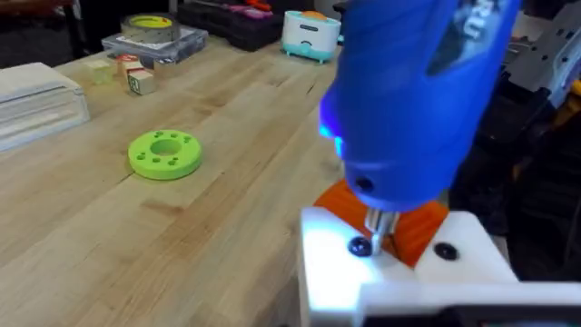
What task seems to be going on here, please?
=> A blue power tool seems to be driving or loosening a screw in a white part.
The lime-green disc at pixel column 164, row 153 is how far from the camera?
=> ~438 millimeters
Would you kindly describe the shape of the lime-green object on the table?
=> A round ring with a central hole
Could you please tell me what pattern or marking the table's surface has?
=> Light wood grain
How far is the spot at pixel column 110, row 115 located from the lime-green disc at pixel column 164, row 153?
=> ~133 millimeters
